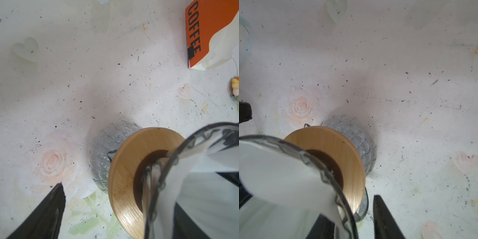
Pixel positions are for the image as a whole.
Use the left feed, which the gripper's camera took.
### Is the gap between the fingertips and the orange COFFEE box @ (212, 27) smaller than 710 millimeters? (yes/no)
Yes.

